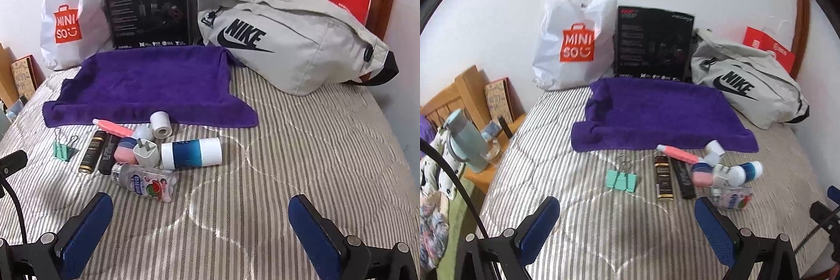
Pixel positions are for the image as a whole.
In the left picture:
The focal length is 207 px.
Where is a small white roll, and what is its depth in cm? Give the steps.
Location: (160, 124)
Opposite edges: (157, 111), (164, 138)
Apparent span = √((164 - 157)² + (138 - 111)²) = 28 px
Actual span ≈ 4.2 cm
Depth = focal length × actual span / apparent span = 207 × 4.2 / 28 = 31.1 cm
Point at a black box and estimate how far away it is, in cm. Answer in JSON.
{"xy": [148, 5], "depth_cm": 41.8}
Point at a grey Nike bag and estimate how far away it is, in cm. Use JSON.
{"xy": [281, 38], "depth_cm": 31.5}
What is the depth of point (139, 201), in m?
0.244
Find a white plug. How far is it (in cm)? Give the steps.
Location: (146, 152)
Opposite edges: (135, 157), (158, 149)
Apparent span = √((158 - 135)² + (157 - 149)²) = 24 px
Actual span ≈ 3.3 cm
Depth = focal length × actual span / apparent span = 207 × 3.3 / 24 = 28.5 cm
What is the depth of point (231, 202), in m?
0.240
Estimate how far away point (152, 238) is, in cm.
21.3
